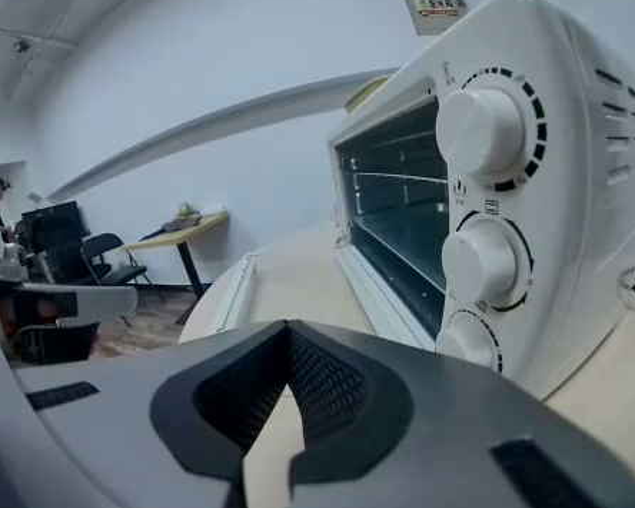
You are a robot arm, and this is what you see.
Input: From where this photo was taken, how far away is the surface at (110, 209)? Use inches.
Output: 66.3 in
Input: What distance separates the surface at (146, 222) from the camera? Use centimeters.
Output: 168.0 cm
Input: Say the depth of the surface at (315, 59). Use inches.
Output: 38.5 in
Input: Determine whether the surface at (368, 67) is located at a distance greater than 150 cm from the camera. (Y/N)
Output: N
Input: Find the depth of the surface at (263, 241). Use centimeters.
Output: 162.1 cm
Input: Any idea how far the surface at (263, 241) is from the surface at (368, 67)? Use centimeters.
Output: 139.0 cm
